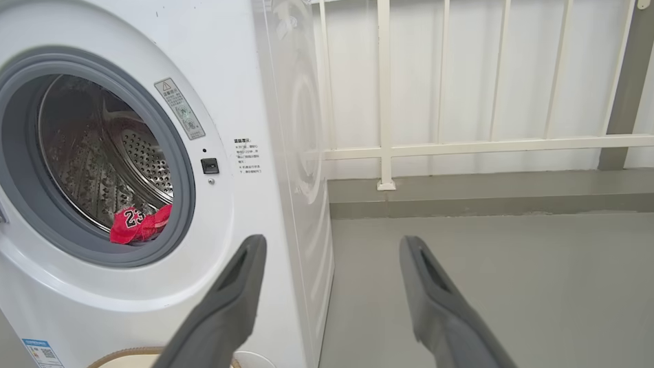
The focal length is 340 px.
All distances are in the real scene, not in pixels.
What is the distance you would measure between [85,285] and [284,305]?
383 mm

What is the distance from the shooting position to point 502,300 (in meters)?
0.86

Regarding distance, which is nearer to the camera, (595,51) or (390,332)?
(390,332)

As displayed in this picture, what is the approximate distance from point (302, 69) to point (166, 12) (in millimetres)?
284

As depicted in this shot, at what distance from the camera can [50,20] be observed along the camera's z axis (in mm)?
441

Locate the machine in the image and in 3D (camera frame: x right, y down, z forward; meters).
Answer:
(116, 310), at (-0.386, 0.231, 0.587)

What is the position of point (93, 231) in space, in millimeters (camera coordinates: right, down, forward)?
(-451, 91, 630)

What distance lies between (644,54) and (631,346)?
1.10m

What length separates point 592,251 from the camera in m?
1.03

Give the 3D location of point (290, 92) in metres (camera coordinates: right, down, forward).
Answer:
(-0.060, -0.146, 0.559)

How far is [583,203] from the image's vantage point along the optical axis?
125.3cm

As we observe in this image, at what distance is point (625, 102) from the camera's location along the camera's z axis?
1.29 meters

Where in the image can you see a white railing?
(492, 144)

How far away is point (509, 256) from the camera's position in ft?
3.45

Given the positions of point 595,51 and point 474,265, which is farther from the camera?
point 595,51

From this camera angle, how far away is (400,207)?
53.77 inches

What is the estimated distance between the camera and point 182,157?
0.49 metres

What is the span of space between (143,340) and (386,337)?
20.66 inches

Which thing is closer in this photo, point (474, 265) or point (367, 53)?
point (474, 265)
